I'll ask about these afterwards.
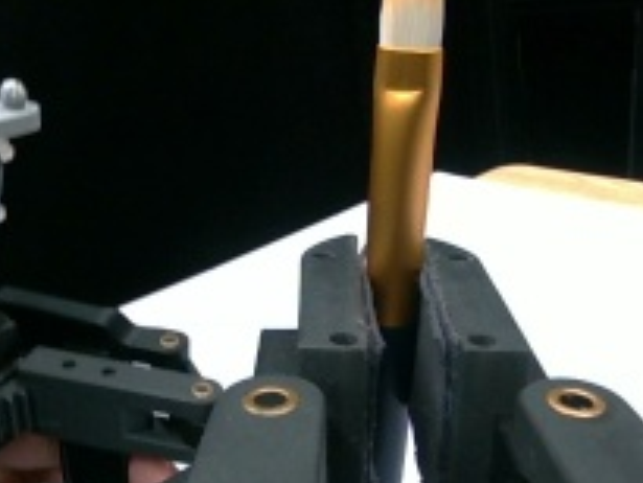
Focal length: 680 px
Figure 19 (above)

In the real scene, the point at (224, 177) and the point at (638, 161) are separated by 92.5cm, point to point.
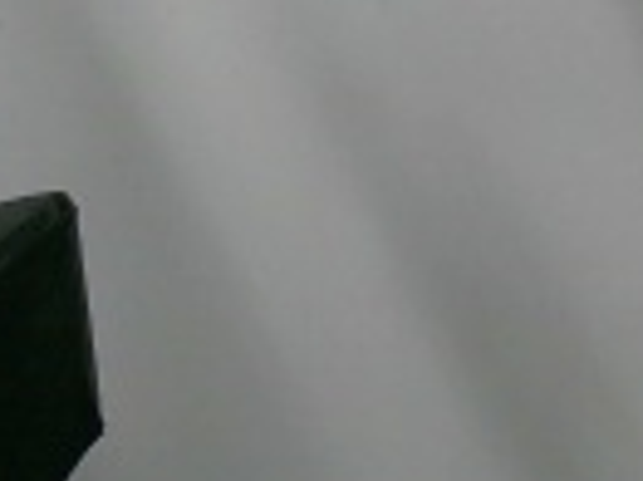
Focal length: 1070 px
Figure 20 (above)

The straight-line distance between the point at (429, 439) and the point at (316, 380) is 2.3cm.
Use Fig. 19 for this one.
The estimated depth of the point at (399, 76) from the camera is 9.0cm.
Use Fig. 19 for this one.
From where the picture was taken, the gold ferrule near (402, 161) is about 9.4cm away.
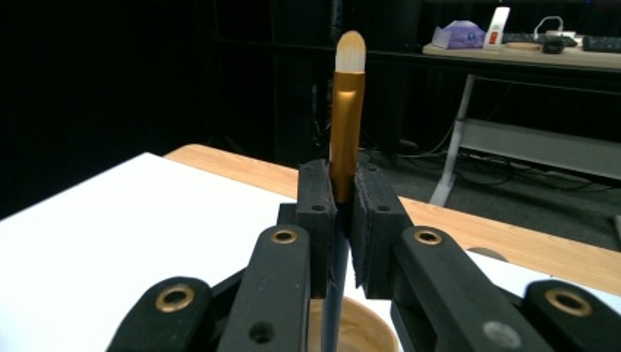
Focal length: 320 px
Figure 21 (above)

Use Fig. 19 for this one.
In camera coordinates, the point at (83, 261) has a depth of 112.7cm.
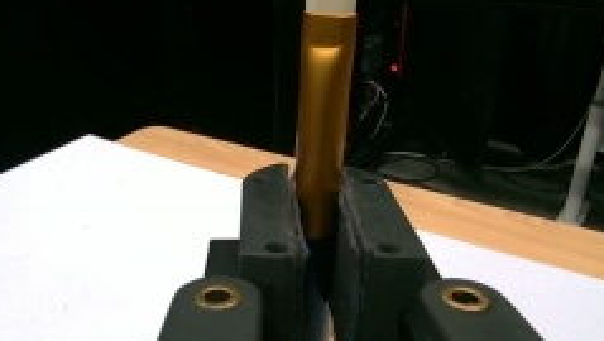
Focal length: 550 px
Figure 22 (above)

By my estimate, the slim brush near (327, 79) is 9.2cm from the camera.
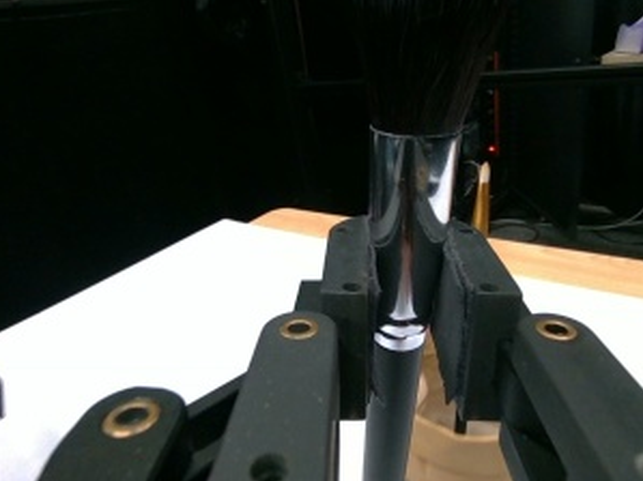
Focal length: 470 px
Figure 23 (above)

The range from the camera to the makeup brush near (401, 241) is 9.0cm.
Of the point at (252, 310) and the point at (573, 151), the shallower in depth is the point at (252, 310).
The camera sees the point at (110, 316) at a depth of 46.6cm.
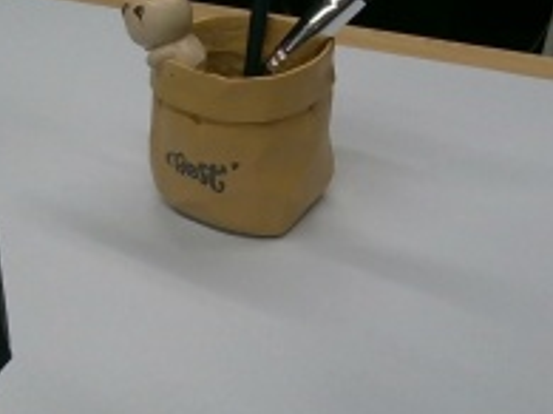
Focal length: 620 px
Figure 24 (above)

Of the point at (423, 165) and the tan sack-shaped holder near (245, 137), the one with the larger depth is the point at (423, 165).
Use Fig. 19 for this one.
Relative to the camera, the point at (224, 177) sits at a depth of 125.5cm.
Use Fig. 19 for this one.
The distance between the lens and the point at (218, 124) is 122.7cm.
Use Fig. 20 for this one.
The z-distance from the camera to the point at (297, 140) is 19.0cm.
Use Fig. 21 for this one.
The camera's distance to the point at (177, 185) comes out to 46.9cm.
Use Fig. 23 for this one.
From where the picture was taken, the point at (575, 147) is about 145.0cm away.
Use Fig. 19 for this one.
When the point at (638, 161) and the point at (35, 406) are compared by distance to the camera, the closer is the point at (35, 406).
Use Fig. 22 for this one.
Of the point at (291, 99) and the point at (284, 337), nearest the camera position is the point at (284, 337).
